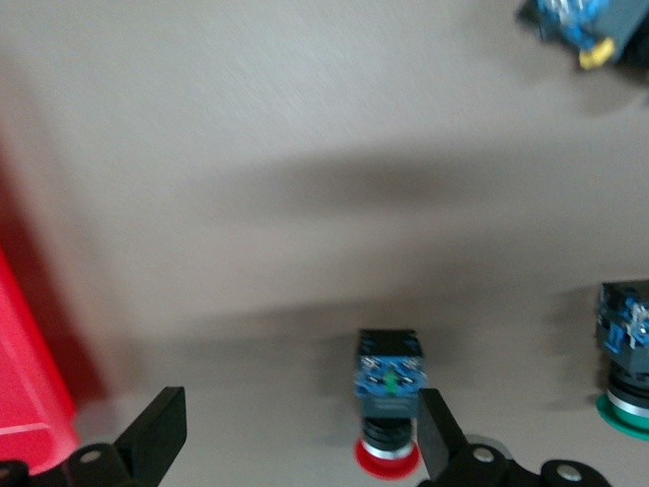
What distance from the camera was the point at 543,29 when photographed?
0.171 m

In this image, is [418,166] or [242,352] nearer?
[418,166]

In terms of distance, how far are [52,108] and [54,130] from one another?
11mm

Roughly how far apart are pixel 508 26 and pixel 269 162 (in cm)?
12.7

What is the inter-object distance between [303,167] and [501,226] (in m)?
0.106

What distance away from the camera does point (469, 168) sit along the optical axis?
19.4 centimetres

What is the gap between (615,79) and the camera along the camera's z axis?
0.587 feet

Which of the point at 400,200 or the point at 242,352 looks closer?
the point at 400,200

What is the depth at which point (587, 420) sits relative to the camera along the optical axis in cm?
23.4

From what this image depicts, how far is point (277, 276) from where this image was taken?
219mm

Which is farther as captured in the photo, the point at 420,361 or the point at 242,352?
the point at 242,352

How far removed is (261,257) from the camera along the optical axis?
0.216 metres

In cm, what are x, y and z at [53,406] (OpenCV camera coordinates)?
(-15.3, 8.8, 21.7)

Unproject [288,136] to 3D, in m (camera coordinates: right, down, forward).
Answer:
(-0.019, -0.055, 0.195)

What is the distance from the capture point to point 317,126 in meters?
0.193

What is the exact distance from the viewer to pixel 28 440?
25.2 centimetres

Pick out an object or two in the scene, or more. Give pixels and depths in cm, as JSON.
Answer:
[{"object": "switch", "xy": [387, 407], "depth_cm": 20.4}]

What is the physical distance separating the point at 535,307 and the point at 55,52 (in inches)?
11.02
